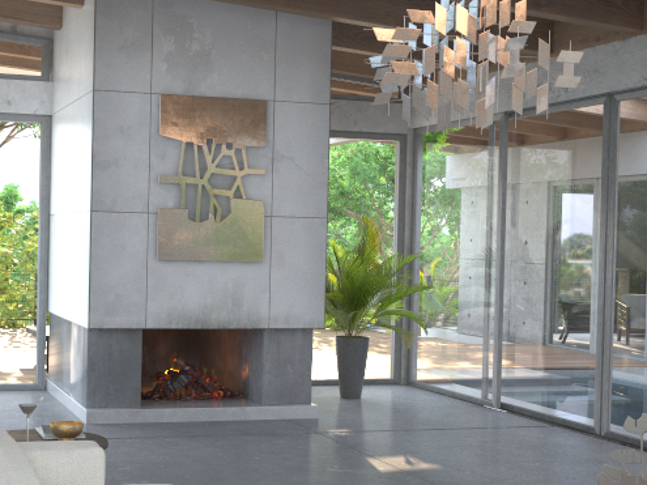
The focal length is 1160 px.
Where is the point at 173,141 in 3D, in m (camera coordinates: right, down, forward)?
(-1.23, -0.82, 9.41)

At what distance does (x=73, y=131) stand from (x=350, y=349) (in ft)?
11.1

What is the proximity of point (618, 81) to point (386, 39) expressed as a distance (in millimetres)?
5617

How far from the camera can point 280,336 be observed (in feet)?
32.6

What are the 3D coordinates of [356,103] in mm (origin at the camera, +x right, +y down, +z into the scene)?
(335, -1455, 12308)

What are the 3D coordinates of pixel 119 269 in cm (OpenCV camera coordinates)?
(-164, 22, 925)

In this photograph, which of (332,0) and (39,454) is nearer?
(39,454)

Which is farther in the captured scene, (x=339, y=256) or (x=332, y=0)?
(x=339, y=256)

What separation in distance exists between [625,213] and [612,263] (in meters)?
0.42

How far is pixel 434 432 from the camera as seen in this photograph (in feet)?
30.9

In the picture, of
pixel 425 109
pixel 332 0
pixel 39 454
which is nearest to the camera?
pixel 425 109

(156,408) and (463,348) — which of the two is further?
(463,348)

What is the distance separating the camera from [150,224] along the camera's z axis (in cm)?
935

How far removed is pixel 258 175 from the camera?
9696 millimetres

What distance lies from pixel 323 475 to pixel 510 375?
12.3 ft

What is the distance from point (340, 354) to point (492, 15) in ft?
23.9

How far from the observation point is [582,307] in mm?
9844

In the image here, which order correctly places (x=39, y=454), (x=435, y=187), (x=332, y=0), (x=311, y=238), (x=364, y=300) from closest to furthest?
(x=39, y=454), (x=332, y=0), (x=311, y=238), (x=364, y=300), (x=435, y=187)

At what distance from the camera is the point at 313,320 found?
9.89 metres

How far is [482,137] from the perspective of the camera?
11.2 meters

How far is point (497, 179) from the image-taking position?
11.0 meters

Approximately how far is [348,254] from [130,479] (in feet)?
14.8

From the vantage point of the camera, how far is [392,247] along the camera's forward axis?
1255 cm
